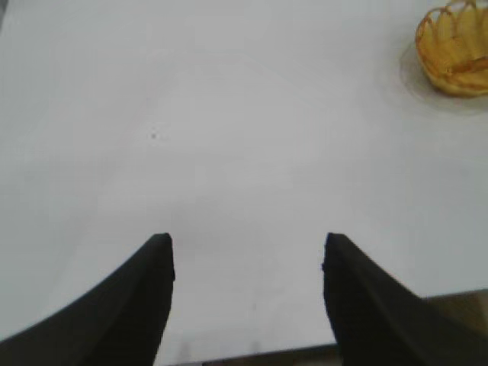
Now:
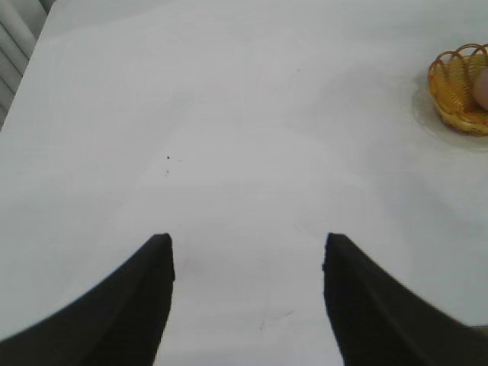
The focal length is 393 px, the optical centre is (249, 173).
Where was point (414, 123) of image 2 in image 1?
[402, 86]
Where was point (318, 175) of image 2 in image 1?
[305, 147]
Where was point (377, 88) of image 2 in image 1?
[364, 50]
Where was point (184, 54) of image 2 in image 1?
[160, 21]
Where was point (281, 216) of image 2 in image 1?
[269, 192]
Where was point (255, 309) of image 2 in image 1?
[247, 287]
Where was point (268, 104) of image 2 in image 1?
[251, 73]
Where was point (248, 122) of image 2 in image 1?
[232, 93]
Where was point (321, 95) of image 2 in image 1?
[306, 61]
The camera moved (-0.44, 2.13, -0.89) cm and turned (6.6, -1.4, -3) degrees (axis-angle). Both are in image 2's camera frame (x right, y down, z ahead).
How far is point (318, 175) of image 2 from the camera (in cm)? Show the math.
In image 1: (305, 147)
Lens distortion: small
Without the rotation = (305, 147) rotated by (-6.6, 1.4, 3) degrees = (315, 196)
Shift in y = 196 - 175 = 21 px
Pixels from centre = 196 - 173 = 23 px
Depth = (focal length * move down - pixels from centre * move ahead) / shift = (393 * 2.13 - 23 * (-0.89)) / 21 = (837.09 - (-20.47)) / 21 = 857.56 / 21 = 40.8 cm
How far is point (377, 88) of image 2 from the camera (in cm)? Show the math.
In image 1: (364, 50)
Lens distortion: small
Without the rotation = (364, 50) rotated by (-6.6, 1.4, 3) degrees = (376, 104)
Shift in y = 104 - 88 = 16 px
Pixels from centre = 104 - 173 = -69 px
Depth = (focal length * move down - pixels from centre * move ahead) / shift = (393 * 2.13 - (-69) * (-0.89)) / 16 = (837.09 - 61.41) / 16 = 775.68 / 16 = 48.5 cm
